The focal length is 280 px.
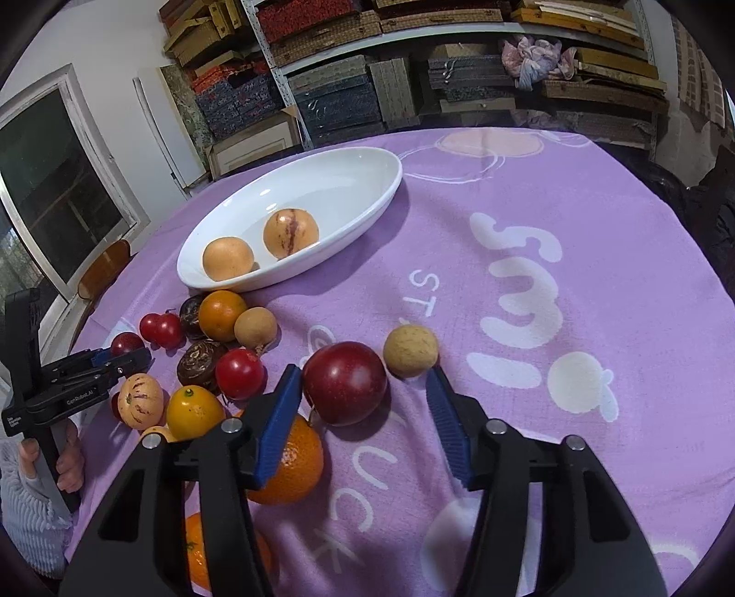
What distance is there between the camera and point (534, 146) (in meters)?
0.295

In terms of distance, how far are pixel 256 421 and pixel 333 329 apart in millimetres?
97

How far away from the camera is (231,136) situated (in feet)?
4.328

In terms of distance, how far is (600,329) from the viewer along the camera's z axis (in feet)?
0.384

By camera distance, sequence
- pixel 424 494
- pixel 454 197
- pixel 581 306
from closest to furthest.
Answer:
pixel 424 494 < pixel 581 306 < pixel 454 197

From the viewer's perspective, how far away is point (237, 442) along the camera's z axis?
68 millimetres

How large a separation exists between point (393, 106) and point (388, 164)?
114.4 cm

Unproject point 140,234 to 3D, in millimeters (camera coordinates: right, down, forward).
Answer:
(-1159, -350, 1101)

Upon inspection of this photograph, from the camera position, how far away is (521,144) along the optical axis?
0.306 meters

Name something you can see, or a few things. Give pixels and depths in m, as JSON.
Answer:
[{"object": "orange", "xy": [289, 459], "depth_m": 0.092}, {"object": "tan round fruit", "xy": [410, 351], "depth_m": 0.126}, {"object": "dish", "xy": [348, 174], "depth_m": 0.319}]

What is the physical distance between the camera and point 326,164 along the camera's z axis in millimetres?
342

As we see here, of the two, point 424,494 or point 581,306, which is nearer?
point 424,494

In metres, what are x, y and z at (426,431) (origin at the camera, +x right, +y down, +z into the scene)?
(0.029, 0.059, 0.117)

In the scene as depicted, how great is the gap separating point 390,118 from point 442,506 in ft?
4.701

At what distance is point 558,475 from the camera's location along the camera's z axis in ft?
0.173

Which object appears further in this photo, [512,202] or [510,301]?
[512,202]

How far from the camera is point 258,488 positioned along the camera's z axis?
61 millimetres

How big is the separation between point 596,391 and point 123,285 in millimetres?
659
